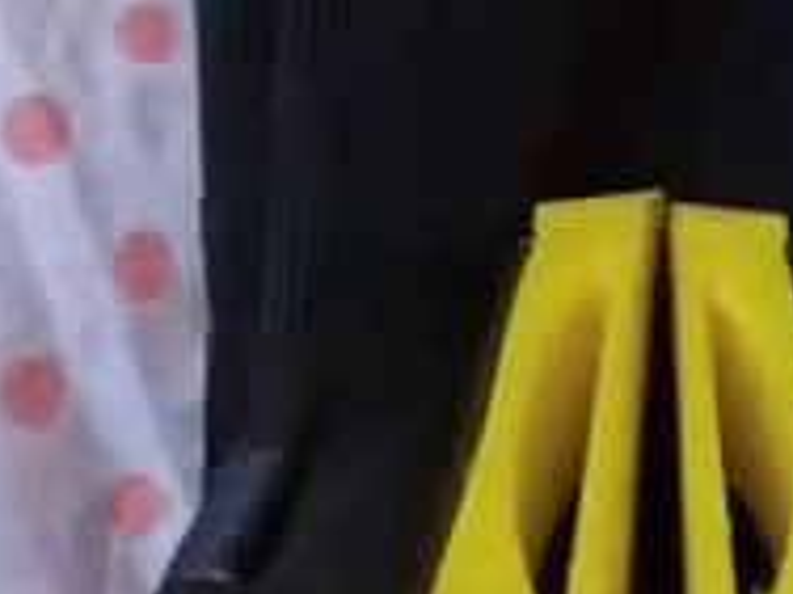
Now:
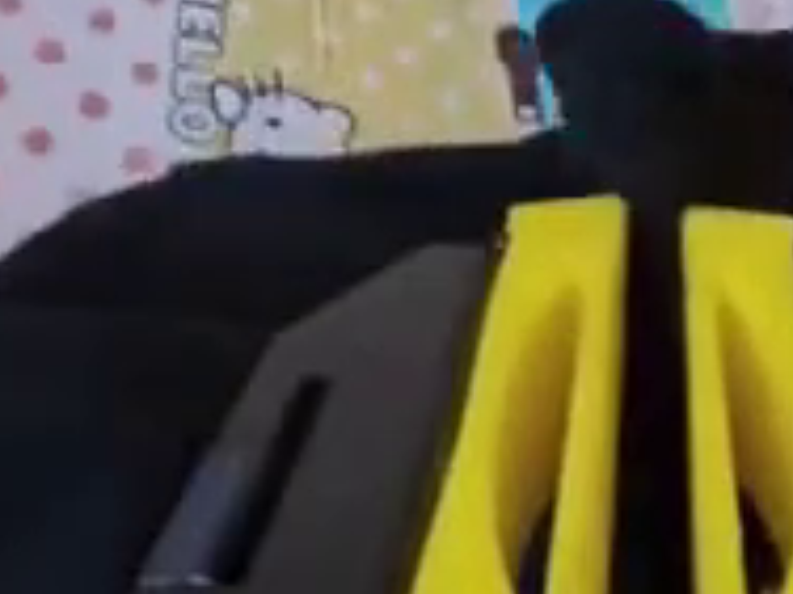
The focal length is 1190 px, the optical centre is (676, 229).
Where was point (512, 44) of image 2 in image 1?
out of view
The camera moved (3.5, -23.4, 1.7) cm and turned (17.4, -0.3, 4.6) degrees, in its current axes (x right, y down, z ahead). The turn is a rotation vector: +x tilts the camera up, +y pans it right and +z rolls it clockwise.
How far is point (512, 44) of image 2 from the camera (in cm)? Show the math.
In image 1: out of view, so can't triangulate
Depth by eye ≈ 44.0 cm
